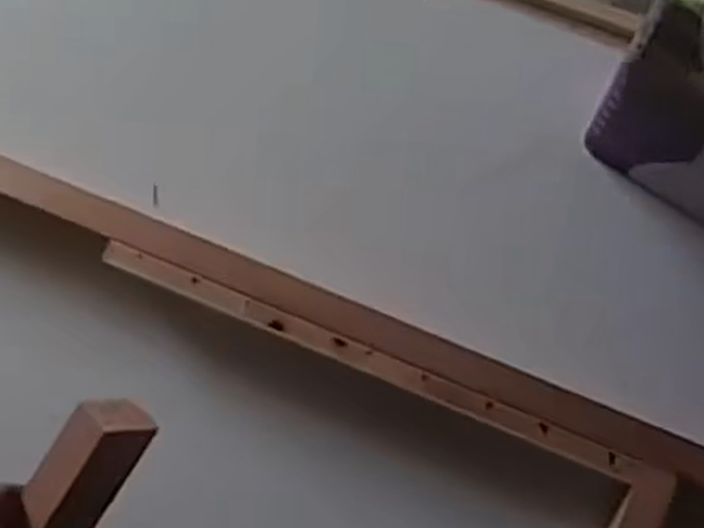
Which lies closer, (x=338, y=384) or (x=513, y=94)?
(x=338, y=384)

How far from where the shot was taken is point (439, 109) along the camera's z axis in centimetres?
88.8

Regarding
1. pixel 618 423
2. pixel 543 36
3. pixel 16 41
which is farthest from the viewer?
pixel 16 41

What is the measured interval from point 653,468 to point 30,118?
66.4cm

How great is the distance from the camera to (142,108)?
3.124ft

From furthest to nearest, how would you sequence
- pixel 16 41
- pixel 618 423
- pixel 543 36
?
pixel 16 41 → pixel 543 36 → pixel 618 423

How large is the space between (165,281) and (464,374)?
0.240 m

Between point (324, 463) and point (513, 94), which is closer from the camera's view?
point (324, 463)

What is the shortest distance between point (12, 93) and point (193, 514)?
0.454m

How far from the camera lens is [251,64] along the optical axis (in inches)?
36.67

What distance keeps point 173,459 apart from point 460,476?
0.787 feet

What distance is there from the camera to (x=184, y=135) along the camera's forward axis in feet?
3.157

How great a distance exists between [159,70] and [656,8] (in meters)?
0.512

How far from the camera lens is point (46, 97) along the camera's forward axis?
3.079 feet

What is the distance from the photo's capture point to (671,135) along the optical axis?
0.705 metres

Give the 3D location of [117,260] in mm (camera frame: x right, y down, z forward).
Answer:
(-183, -3, 739)

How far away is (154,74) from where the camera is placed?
0.943 metres

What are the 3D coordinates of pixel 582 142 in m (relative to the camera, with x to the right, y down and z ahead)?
(0.199, -0.105, 0.820)

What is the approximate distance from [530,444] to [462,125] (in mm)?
322

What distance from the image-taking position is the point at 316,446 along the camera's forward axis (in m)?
0.767

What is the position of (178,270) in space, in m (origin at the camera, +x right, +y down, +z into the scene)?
(-0.135, 0.005, 0.738)

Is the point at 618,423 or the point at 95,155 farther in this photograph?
the point at 95,155

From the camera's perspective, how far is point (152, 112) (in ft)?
3.130
